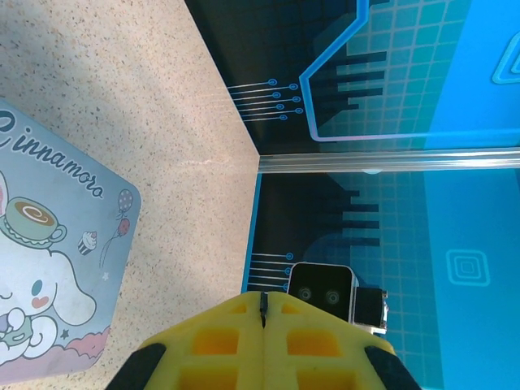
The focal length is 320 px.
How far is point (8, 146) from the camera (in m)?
0.15
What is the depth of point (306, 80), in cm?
62.0
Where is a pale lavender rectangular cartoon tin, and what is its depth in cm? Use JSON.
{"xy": [69, 213], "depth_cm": 18.8}
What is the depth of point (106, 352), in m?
0.32
